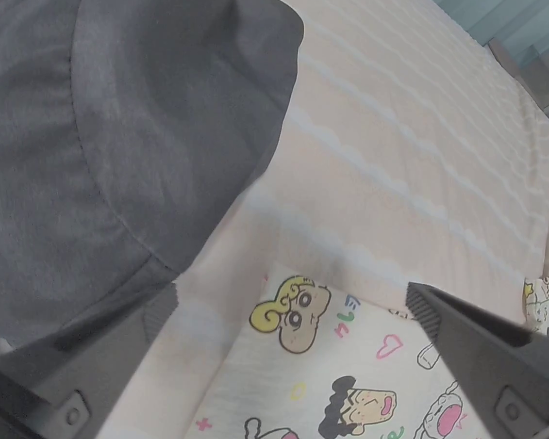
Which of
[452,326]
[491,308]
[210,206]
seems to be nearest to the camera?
[452,326]

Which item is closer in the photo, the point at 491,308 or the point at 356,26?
the point at 491,308

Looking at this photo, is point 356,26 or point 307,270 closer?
point 307,270

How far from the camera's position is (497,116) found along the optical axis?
0.41 m

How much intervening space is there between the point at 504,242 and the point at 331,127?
0.30 meters

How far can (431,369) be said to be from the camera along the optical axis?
0.17 meters

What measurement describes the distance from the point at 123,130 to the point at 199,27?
6.8cm

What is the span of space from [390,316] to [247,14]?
0.25 m

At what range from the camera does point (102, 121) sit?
0.247 feet

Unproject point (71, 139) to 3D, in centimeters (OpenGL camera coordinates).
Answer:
(-7.1, 2.4, -7.0)

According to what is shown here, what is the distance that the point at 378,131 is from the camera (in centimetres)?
21.8

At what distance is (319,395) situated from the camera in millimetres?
140

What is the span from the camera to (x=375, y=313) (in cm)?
16.2

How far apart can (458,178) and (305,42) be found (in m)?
0.24

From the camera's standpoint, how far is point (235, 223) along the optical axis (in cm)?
15.0

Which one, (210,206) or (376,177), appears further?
(376,177)

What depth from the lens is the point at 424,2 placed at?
0.48m

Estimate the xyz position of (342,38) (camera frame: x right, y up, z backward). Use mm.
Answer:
(81, 214, -243)

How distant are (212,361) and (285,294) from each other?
53 mm

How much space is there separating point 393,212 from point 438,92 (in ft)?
0.85

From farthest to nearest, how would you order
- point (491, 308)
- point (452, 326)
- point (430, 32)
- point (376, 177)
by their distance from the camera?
1. point (430, 32)
2. point (491, 308)
3. point (376, 177)
4. point (452, 326)

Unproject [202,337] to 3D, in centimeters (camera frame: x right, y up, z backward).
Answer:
(-3.8, -6.3, -12.9)

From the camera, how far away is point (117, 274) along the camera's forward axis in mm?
89
